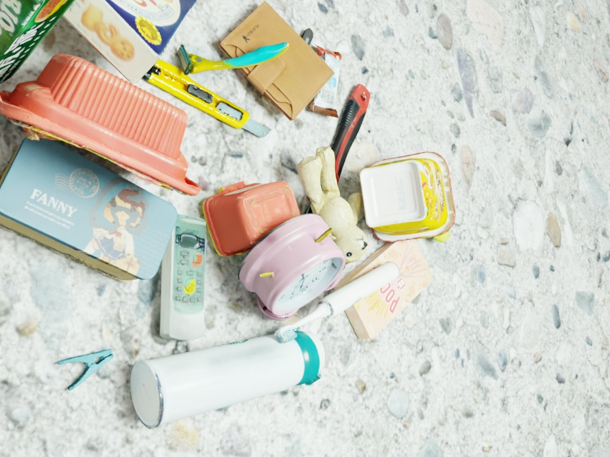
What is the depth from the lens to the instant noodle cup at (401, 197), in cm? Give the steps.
Edges: (361, 193), (452, 193)
Physical span across the line of sight ≈ 11.9 cm
Span in pixels = 452 − 361 = 91 px
Focal length ≈ 630 px
Distance = focal length × physical span / span in pixels = 630 × 11.9 / 91 = 82.4 cm
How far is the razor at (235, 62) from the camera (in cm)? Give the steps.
Edges: (178, 52), (287, 48)
Physical span across the line of sight ≈ 12.9 cm
Span in pixels = √((287 − 178)² + (52 − 48)²) = 109 px
Distance = focal length × physical span / span in pixels = 630 × 12.9 / 109 = 74.6 cm
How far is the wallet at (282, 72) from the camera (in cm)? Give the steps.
Edges: (239, 23), (314, 97)
Physical span across the line of sight ≈ 13.3 cm
Span in pixels = √((314 − 239)² + (97 − 23)²) = 105 px
Distance = focal length × physical span / span in pixels = 630 × 13.3 / 105 = 79.8 cm
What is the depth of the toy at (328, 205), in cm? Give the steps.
Edges: (306, 157), (365, 252)
Physical span across the line of sight ≈ 13.9 cm
Span in pixels = √((365 − 306)² + (252 − 157)²) = 112 px
Distance = focal length × physical span / span in pixels = 630 × 13.9 / 112 = 78.2 cm
